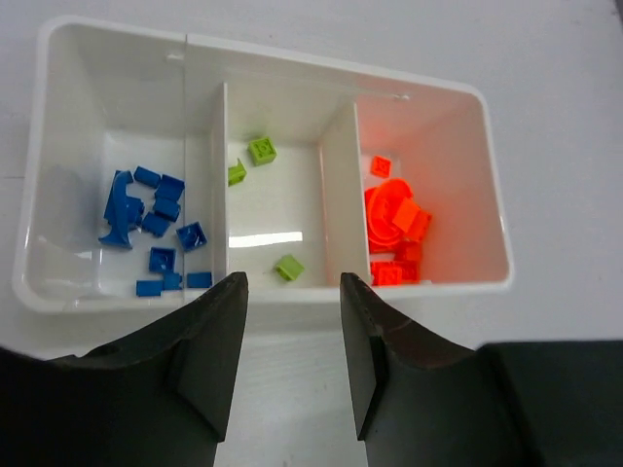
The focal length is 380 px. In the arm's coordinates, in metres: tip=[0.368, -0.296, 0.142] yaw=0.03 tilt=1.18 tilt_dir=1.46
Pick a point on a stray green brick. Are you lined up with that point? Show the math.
Stray green brick: pixel (263, 151)
Spot straight below the gripper: (274, 293)
Error right in the image ≈ 0.006 m (as if seen from straight overhead; perspective puts the point's pixel left of the landing spot)
Error up in the image ≈ 0.116 m
Image right, in the arm's axes = (cos(yaw), sin(yaw)) = (cos(0.03), sin(0.03)) = (1.000, 0.030)
Image up, in the arm's axes = (-sin(yaw), cos(yaw)) = (-0.030, 1.000)
Move = error right · image right + error up · image up = 0.006 · (1.000, 0.030) + 0.116 · (-0.030, 1.000) = (0.003, 0.116) m
Goal = tip + move = (0.368, -0.296) + (0.003, 0.116) = (0.371, -0.180) m
Length of the move = √(0.003² + 0.116²) = 0.116 m
Lined up (within 0.02 m)? 0.116 ≥ 0.02, so no
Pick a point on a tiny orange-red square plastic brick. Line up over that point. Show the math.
Tiny orange-red square plastic brick: pixel (403, 219)
Spot straight below the gripper: (274, 293)
Error right in the image ≈ 0.109 m
Error up in the image ≈ 0.066 m
Image right, in the arm's axes = (cos(yaw), sin(yaw)) = (cos(0.03), sin(0.03)) = (1.000, 0.030)
Image up, in the arm's axes = (-sin(yaw), cos(yaw)) = (-0.030, 1.000)
Move = error right · image right + error up · image up = 0.109 · (1.000, 0.030) + 0.066 · (-0.030, 1.000) = (0.107, 0.069) m
Goal = tip + move = (0.368, -0.296) + (0.107, 0.069) = (0.475, -0.227) m
Length of the move = √(0.107² + 0.069²) = 0.127 m
Lined up already (within 0.02 m)? 0.127 ≥ 0.02, so no
